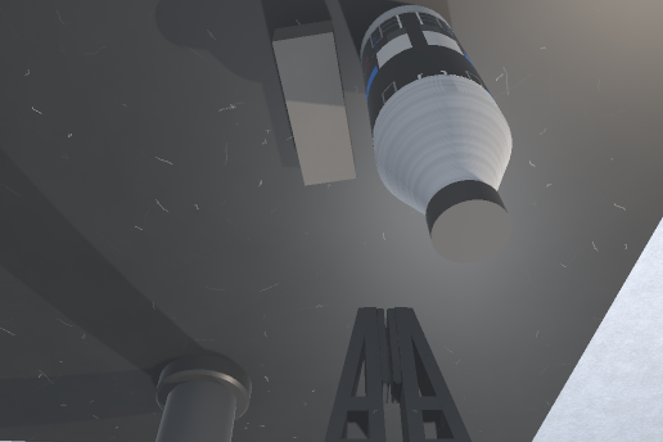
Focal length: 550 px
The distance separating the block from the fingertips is 24.2 centimeters.
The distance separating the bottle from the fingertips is 11.6 centimeters.
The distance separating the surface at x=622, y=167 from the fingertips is 35.5 centimeters.
